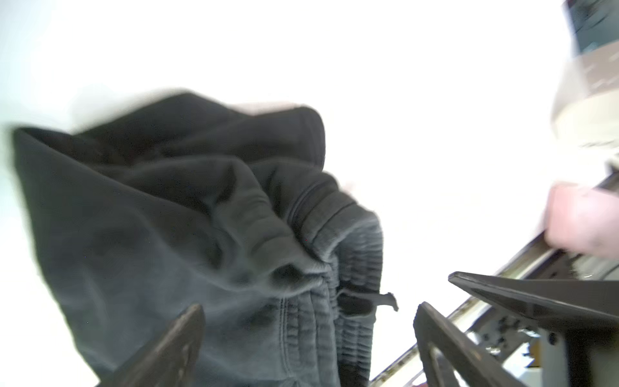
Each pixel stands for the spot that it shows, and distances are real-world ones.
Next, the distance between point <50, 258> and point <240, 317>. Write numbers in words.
Fourteen centimetres
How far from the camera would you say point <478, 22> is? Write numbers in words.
Thirty centimetres
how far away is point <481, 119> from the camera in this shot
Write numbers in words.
Thirty centimetres
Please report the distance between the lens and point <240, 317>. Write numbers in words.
Eighteen centimetres
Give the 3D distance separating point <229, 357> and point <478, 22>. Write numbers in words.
Forty-six centimetres
